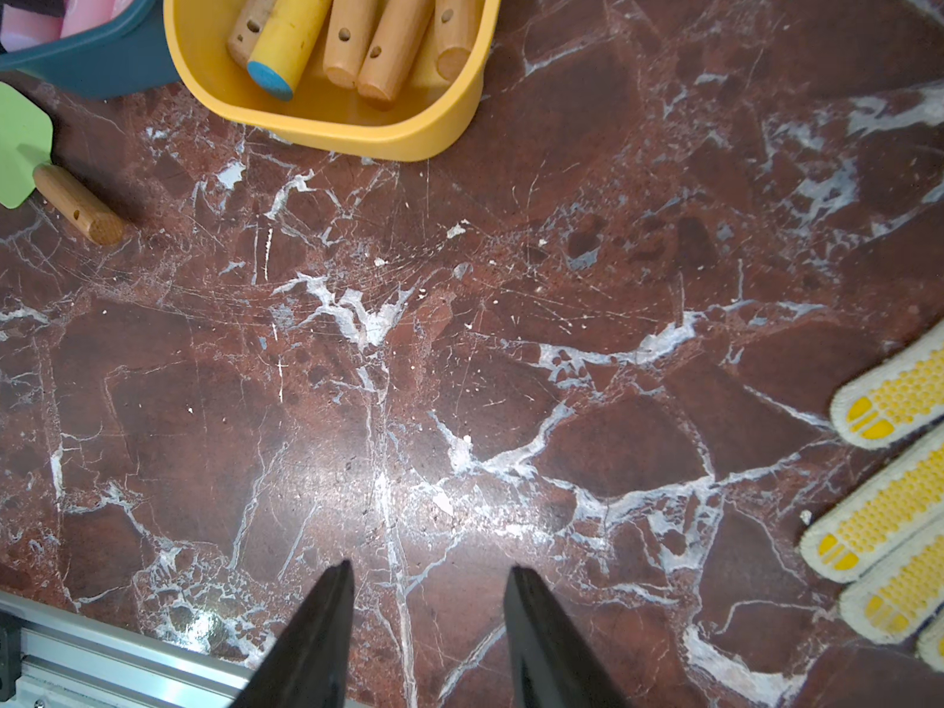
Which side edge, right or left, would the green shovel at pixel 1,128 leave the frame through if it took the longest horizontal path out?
Right.
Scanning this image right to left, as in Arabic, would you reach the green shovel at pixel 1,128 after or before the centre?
After.
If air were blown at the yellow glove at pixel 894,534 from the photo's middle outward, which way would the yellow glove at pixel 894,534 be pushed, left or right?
Right.
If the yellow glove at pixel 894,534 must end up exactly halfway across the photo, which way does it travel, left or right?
Left.
